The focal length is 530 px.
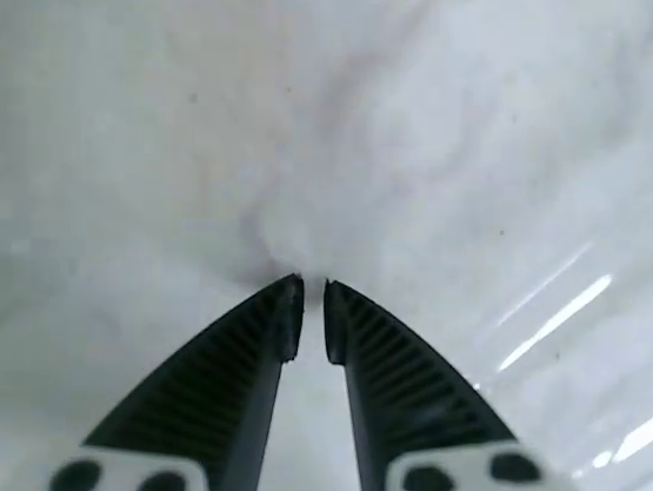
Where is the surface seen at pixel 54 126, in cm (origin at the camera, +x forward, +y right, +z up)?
(12.3, -6.2, 2.7)

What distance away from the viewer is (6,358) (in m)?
0.155

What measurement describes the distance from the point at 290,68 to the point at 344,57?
12mm

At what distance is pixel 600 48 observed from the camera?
0.109 m

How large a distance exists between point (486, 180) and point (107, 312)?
0.104 metres

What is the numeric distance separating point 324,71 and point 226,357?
0.206 feet

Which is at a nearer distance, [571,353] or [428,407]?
[428,407]

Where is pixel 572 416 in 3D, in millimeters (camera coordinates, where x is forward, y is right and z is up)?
(150, 70, -48)

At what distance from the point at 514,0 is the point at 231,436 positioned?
0.322 feet

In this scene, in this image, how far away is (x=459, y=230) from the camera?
0.129 meters

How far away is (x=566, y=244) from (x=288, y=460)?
0.344 ft

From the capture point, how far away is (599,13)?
105 mm

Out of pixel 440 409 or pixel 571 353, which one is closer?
pixel 440 409

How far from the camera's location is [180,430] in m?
0.088

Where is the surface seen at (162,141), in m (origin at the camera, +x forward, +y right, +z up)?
(0.123, -0.037, 0.024)

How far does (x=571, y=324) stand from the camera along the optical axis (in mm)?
137

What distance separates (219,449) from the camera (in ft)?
0.280

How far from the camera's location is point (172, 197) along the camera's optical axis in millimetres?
129

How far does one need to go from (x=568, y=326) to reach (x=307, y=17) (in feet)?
0.328

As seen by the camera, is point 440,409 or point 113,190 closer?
point 440,409

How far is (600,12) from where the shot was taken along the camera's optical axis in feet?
0.345
